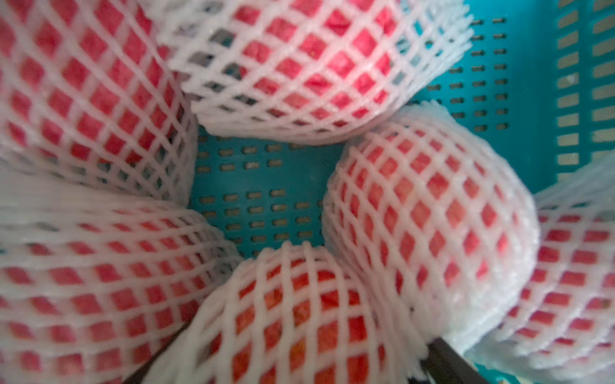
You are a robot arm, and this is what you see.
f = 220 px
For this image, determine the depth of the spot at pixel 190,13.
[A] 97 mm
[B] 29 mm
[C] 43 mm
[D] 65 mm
D
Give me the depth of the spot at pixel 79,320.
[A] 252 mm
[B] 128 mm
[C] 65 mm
C
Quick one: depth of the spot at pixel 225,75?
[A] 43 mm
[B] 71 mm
B
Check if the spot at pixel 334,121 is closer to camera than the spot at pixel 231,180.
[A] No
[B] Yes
B
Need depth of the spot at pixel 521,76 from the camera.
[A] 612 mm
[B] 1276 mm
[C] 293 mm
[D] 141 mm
D
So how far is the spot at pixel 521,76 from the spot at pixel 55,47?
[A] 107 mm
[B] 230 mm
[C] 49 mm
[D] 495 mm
B
